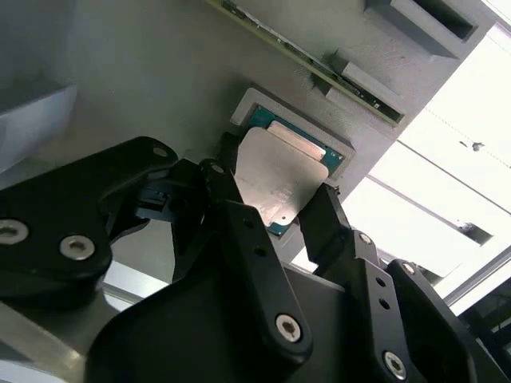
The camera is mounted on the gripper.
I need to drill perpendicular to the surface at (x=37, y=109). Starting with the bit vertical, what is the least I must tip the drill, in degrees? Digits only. 87
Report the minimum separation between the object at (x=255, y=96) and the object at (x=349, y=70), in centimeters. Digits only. 2.1
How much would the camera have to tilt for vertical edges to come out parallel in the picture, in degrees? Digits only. 61
